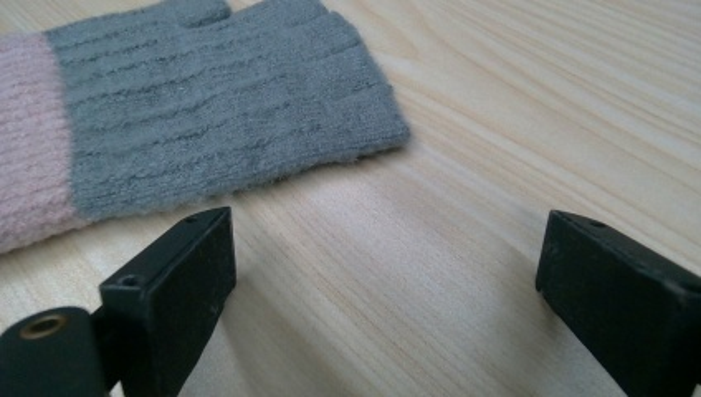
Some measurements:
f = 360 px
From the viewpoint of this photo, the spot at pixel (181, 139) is 11.5 cm away.
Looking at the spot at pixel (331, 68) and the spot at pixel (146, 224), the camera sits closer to the spot at pixel (146, 224).
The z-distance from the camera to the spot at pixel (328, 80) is 13.0 cm.
